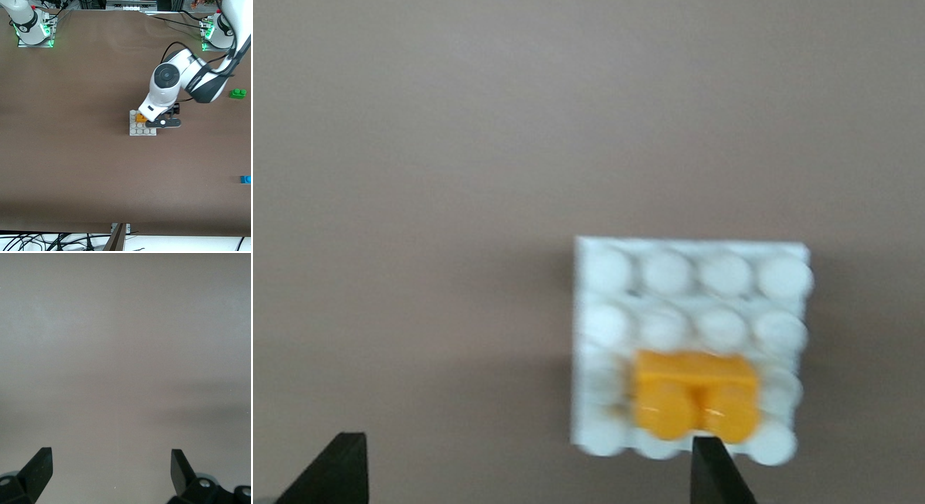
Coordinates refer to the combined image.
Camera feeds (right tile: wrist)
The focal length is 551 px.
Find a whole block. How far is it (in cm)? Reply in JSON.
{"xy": [693, 392], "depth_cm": 28.0}
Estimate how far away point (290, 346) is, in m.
0.341
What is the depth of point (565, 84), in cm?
30.4
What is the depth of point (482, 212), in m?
0.319
